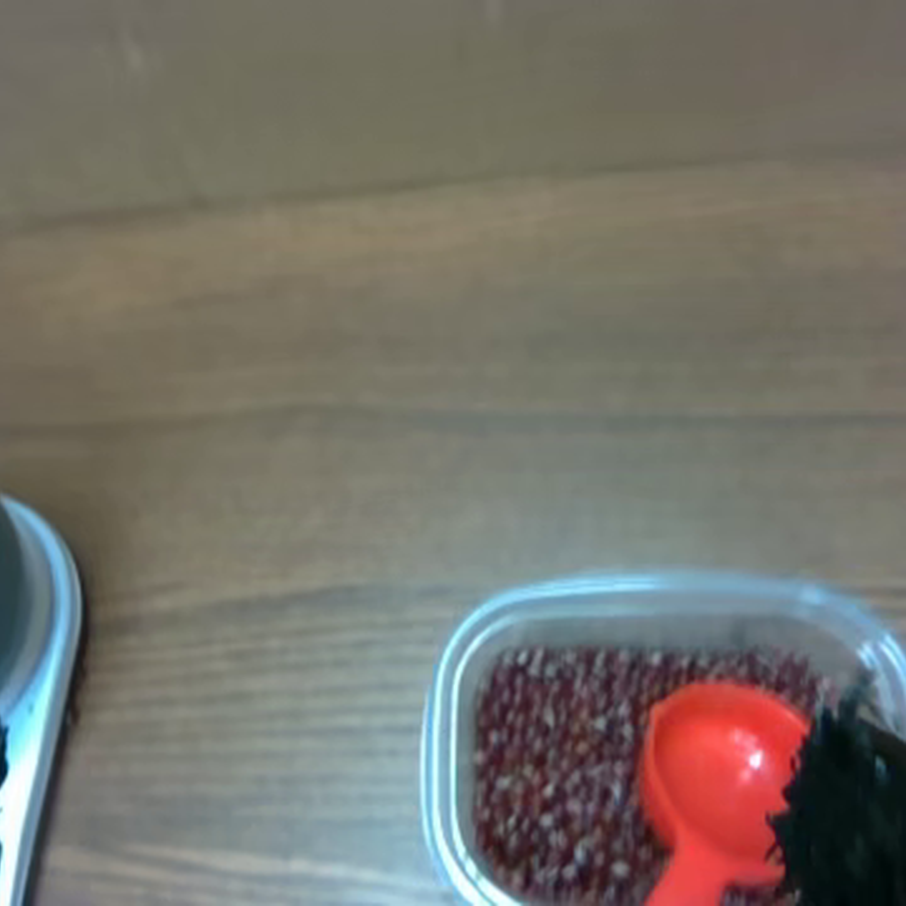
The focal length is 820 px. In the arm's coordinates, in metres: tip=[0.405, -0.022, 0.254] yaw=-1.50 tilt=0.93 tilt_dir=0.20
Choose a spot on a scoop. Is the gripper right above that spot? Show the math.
Scoop: pixel (718, 776)
Spot straight below the gripper: (511, 842)
Error right in the image ≈ 0.074 m
Error up in the image ≈ 0.022 m
Image right, in the arm's axes = (cos(yaw), sin(yaw)) = (cos(-1.50), sin(-1.50)) = (0.071, -0.997)
Image up, in the arm's axes = (-sin(yaw), cos(yaw)) = (0.997, 0.071)
Move = error right · image right + error up · image up = 0.074 · (0.071, -0.997) + 0.022 · (0.997, 0.071) = (0.027, -0.072) m
New position = tip + move = (0.405, -0.022) + (0.027, -0.072) = (0.432, -0.094) m
Length of the move = √(0.027² + (-0.072)²) = 0.077 m
Lined up (within 0.02 m)? 0.077 ≥ 0.02, so no
